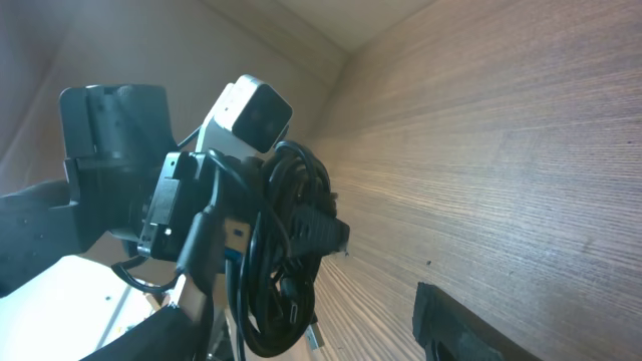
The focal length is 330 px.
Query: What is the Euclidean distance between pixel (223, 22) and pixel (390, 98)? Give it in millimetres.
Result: 506 millimetres
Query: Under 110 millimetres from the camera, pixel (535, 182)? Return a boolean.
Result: false
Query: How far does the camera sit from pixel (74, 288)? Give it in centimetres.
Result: 208.2 centimetres
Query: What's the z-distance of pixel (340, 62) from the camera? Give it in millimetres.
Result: 898 millimetres
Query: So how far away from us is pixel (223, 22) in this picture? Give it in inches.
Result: 32.1 inches
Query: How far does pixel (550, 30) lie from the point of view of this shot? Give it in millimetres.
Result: 333 millimetres
